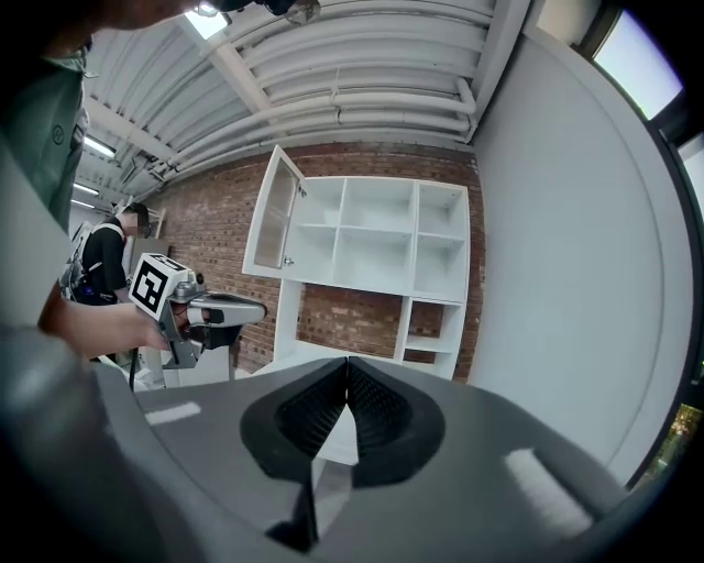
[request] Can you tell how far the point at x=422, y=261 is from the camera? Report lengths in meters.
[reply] Roughly 1.039 meters.
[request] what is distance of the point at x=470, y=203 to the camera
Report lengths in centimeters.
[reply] Roughly 109.4 centimeters.
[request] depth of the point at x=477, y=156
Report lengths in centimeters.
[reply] Roughly 106.7 centimeters.
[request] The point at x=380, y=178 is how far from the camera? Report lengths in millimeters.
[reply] Roughly 886 millimeters.
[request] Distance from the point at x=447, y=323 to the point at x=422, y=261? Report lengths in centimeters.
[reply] Roughly 42.0 centimeters.
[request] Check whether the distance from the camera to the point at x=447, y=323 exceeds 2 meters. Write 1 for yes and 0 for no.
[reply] 0
